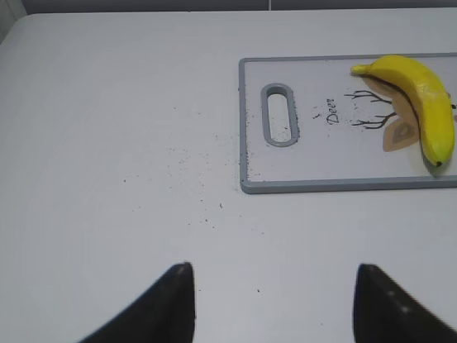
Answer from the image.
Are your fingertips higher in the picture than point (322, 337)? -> Yes.
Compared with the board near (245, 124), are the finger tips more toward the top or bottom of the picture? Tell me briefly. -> The finger tips are closer to the bottom edge than the board near (245, 124).
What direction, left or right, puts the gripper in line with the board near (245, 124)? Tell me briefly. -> I'm going with left.
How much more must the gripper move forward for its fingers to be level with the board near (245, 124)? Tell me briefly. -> 37.3 cm forward.
